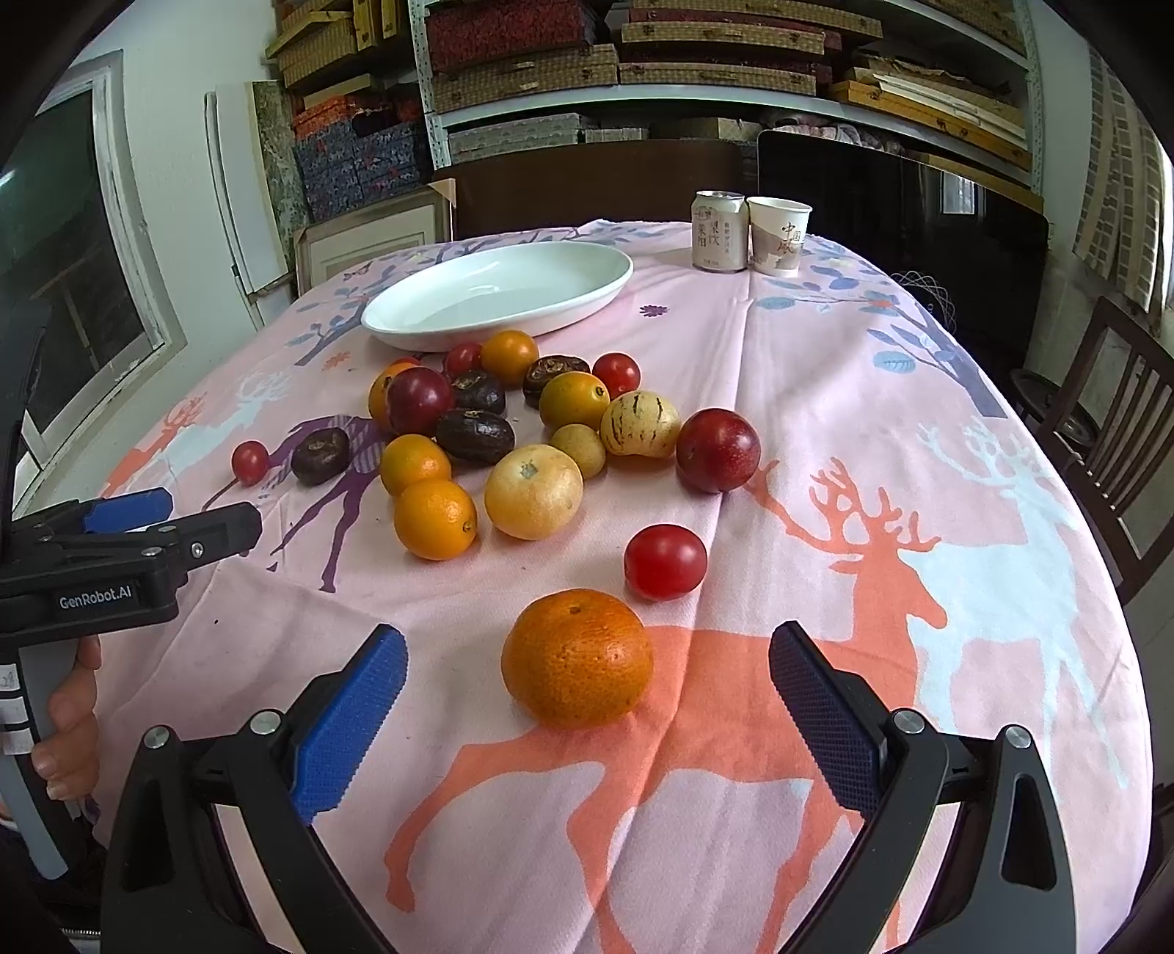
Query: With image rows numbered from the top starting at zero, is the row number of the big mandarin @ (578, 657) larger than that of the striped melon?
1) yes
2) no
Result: 1
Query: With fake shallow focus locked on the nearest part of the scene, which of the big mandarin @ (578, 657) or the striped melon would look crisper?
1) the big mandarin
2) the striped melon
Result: 1
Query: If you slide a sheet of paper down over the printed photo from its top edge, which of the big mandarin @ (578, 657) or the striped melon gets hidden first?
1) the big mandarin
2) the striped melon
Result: 2
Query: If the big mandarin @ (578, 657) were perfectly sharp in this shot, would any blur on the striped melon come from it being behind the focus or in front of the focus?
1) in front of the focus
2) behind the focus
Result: 2
